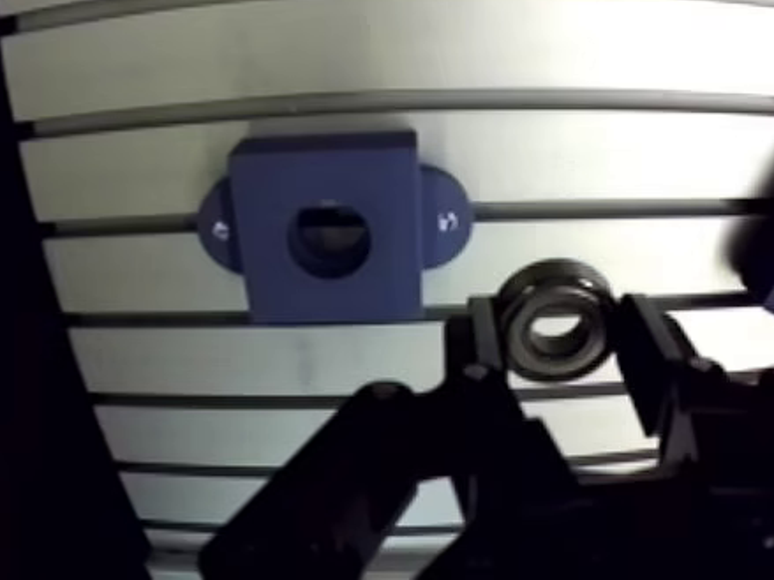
Input: In this image, is the dark blue housing narrower than 5 inches? (yes/no)
Output: Yes
Input: I'd like the real length of the dark blue housing, please.
Output: It comes to about 4.7 inches.
Input: What distance separates the dark blue housing from the camera?
Output: Roughly 10.3 inches.
